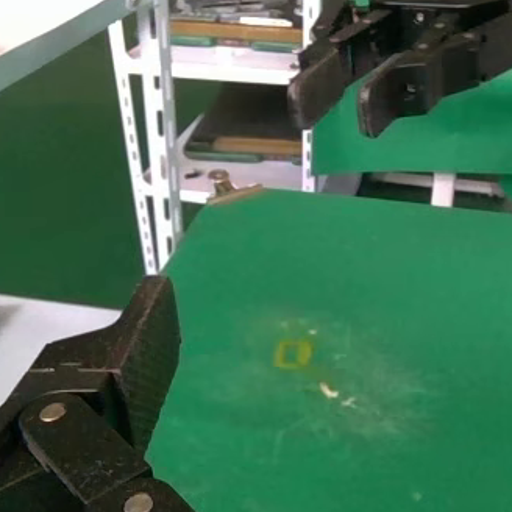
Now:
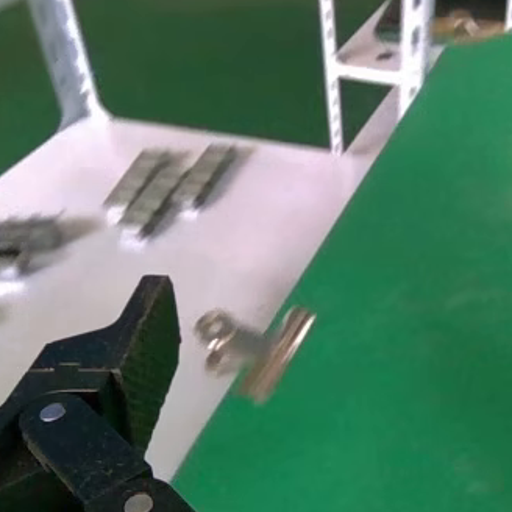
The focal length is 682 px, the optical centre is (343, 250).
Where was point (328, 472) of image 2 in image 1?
out of view
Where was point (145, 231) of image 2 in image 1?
out of view
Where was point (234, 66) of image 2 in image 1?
[47, 176]
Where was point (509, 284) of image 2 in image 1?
[221, 475]
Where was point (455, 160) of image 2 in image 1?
[190, 336]
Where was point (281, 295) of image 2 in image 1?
hidden
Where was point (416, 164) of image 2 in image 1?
hidden
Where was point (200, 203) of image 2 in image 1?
out of view
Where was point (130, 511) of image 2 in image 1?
on the gripper
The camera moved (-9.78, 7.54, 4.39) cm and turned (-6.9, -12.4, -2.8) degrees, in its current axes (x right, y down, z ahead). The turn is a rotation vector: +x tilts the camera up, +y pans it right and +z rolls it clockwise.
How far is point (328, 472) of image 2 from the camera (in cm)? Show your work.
Same point in image 1: out of view, so can't triangulate
Estimated depth ~ 35.9 cm
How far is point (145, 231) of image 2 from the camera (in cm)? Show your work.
Same point in image 1: out of view, so can't triangulate
Estimated depth ~ 69.2 cm
